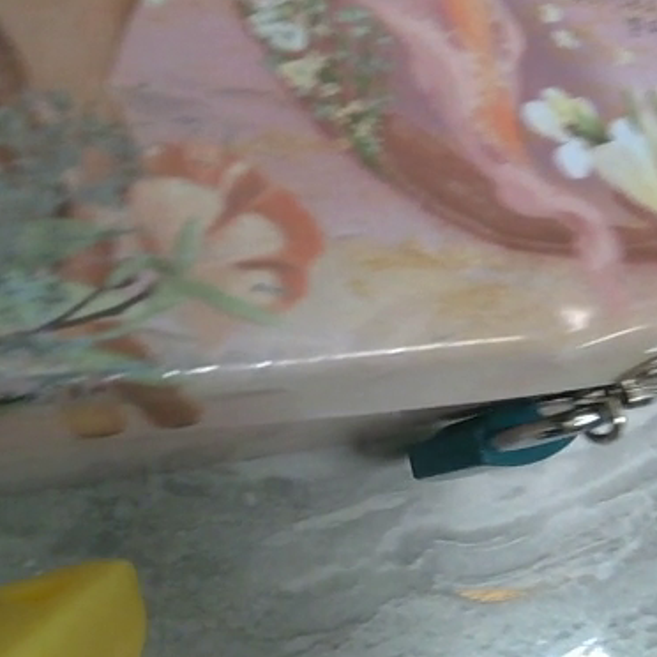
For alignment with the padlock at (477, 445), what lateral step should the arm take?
14 millimetres right
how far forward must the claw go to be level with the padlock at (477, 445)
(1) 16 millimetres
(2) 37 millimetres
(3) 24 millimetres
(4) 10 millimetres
(2)
